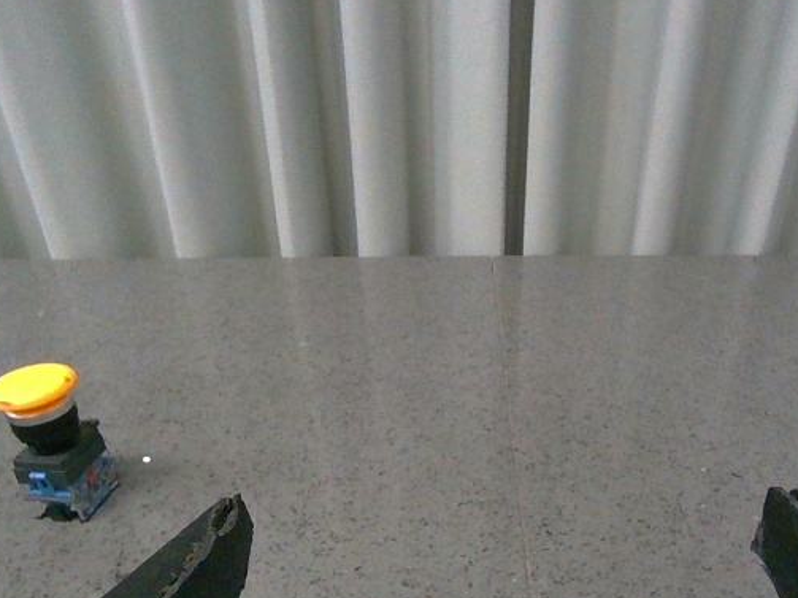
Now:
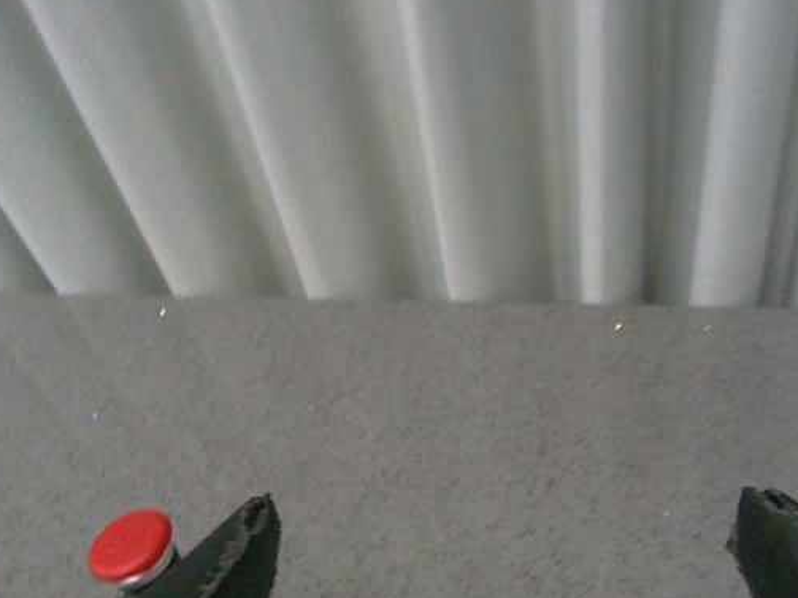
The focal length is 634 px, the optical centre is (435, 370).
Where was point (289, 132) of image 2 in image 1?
[32, 99]
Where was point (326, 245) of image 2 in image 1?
[65, 203]
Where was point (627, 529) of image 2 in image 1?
[276, 349]
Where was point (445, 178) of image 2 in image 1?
[165, 144]
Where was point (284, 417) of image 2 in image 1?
[12, 316]
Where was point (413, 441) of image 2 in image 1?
[125, 321]
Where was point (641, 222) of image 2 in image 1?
[318, 188]
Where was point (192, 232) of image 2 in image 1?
out of view
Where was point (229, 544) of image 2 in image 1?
on the gripper
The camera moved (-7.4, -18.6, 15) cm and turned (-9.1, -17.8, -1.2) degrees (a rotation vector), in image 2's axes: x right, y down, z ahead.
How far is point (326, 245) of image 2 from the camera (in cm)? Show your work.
Same point in image 1: (65, 203)
Lens distortion: small
Without the rotation = (65, 203) rotated by (9.1, 17.8, 1.2) degrees = (287, 111)
Disparity in y = 111 - 245 = -134 px
Pixels from centre = 111 - 370 = -259 px
Depth = (focal length * move down - pixels from centre * move ahead) / disparity = (634 * (-18.6) - (-259) * 15) / (-134) = (-11792.4 - (-3885)) / (-134) = -7907.4 / (-134) = 59.0 cm
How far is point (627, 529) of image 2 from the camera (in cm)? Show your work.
Same point in image 1: (276, 349)
Lens distortion: small
Without the rotation = (276, 349) rotated by (9.1, 17.8, 1.2) degrees = (477, 247)
Disparity in y = 247 - 529 = -282 px
Pixels from centre = 247 - 370 = -123 px
Depth = (focal length * move down - pixels from centre * move ahead) / disparity = (634 * (-18.6) - (-123) * 15) / (-282) = (-11792.4 - (-1845)) / (-282) = -9947.4 / (-282) = 35.3 cm
